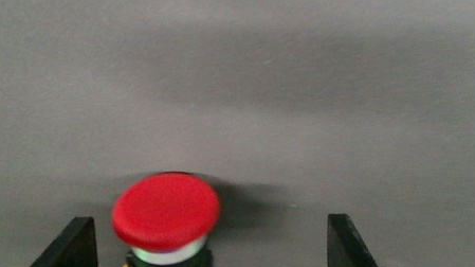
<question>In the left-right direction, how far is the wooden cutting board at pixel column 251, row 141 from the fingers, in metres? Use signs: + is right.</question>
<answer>no wooden cutting board in view</answer>
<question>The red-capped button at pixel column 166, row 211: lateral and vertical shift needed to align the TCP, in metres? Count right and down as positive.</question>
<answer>-0.016, -0.019</answer>
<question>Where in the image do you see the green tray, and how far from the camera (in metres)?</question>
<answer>green tray not visible</answer>
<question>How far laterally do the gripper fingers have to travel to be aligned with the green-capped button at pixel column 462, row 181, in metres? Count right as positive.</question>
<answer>no green-capped button in this image</answer>
